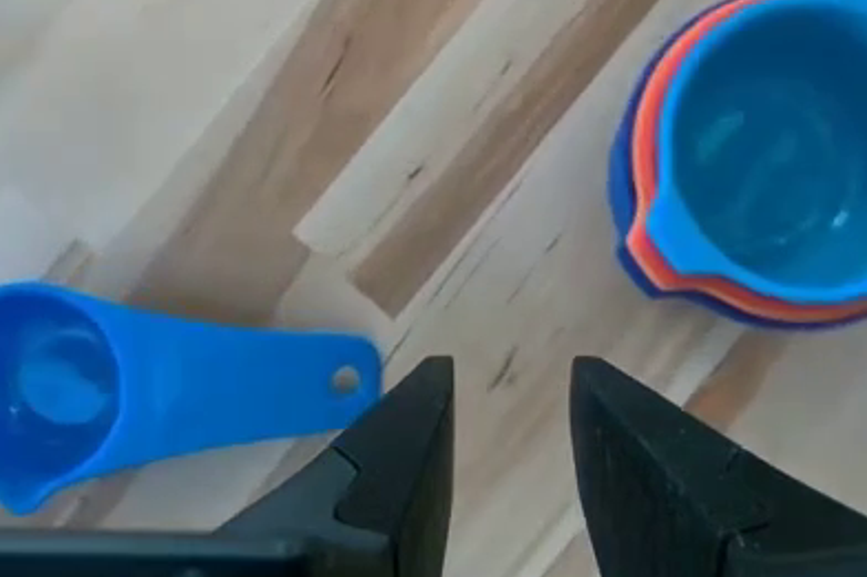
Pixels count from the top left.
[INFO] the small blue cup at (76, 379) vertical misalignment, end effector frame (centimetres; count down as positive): 5.7
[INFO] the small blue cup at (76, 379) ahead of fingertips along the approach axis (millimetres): 106
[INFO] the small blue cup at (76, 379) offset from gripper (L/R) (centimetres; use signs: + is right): -13.3
